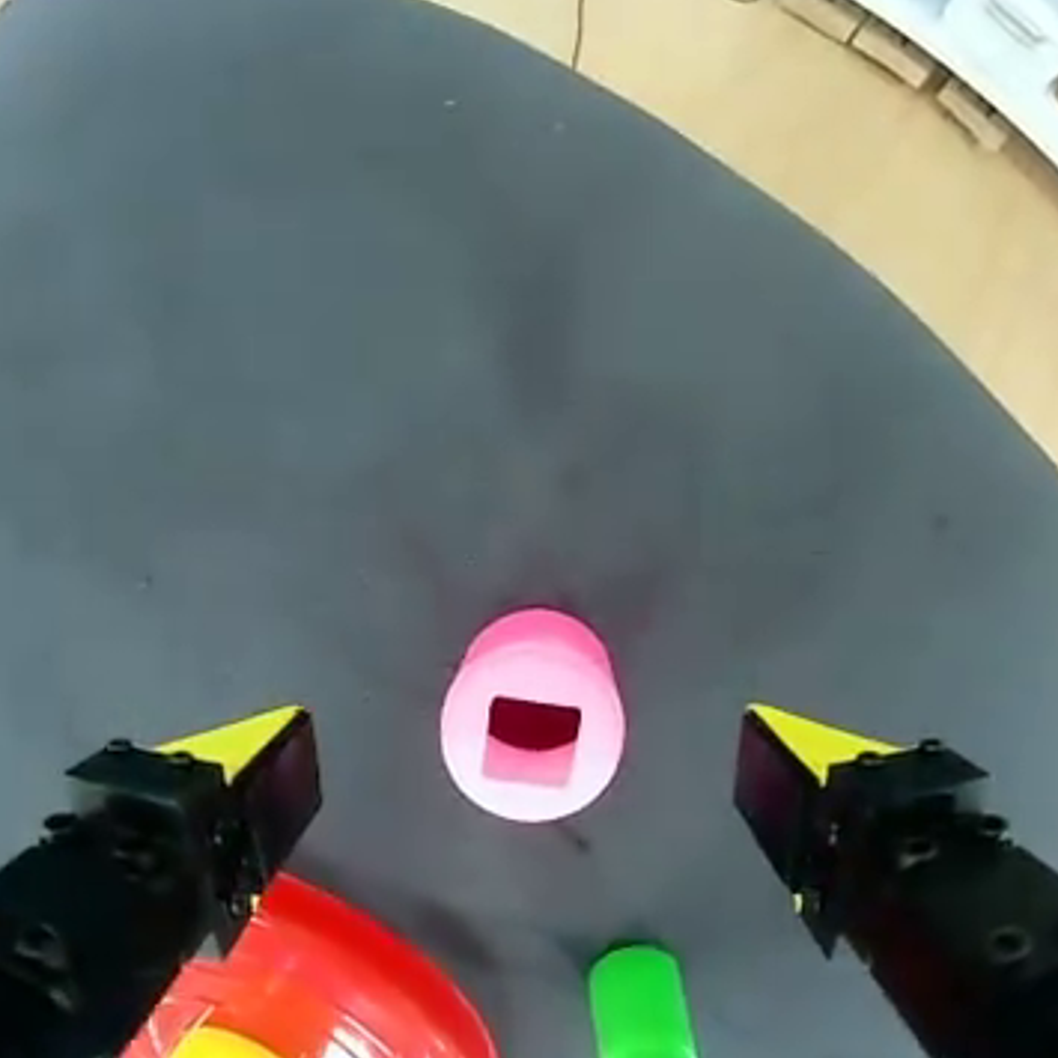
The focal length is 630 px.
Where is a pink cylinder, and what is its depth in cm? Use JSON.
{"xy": [531, 719], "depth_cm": 11.3}
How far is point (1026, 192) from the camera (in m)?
0.893
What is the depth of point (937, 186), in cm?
90.9
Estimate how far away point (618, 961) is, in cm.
14.9
